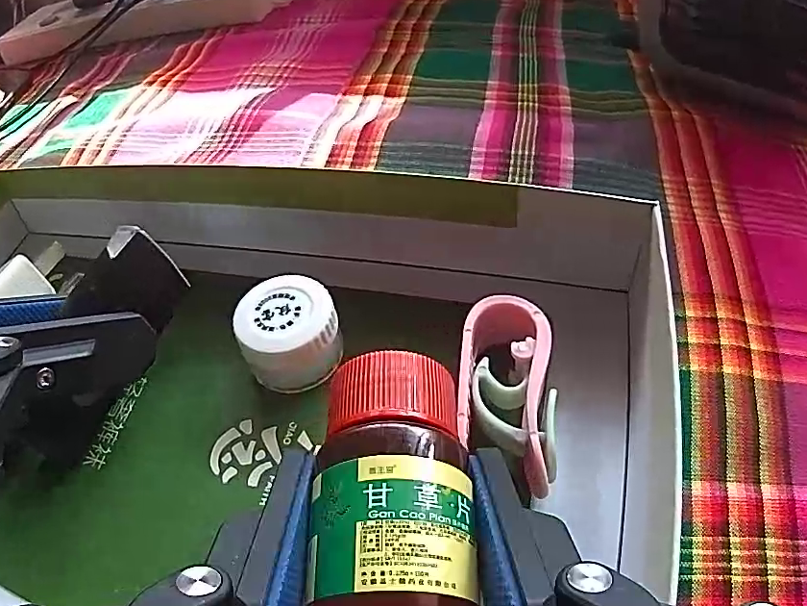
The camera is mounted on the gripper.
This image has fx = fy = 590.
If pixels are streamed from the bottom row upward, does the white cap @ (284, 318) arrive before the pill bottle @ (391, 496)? No
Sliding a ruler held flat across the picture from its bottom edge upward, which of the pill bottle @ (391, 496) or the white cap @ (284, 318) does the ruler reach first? The pill bottle
